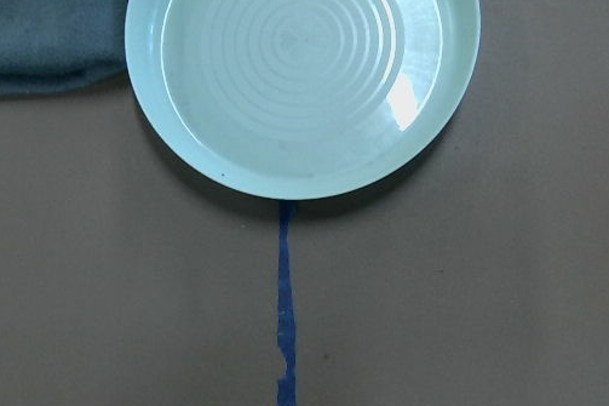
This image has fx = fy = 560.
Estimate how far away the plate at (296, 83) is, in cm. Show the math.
Actual size ~ 17.7 cm
Edge pixels: (132, 83), (467, 83)
Size in the image = 467 - 132 = 335 px
Depth = focal length * actual size / size in the image = 560 * 17.7 / 335 = 29.6 cm
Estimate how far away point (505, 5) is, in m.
0.306
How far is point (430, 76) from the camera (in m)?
0.301
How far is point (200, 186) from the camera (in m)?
0.308
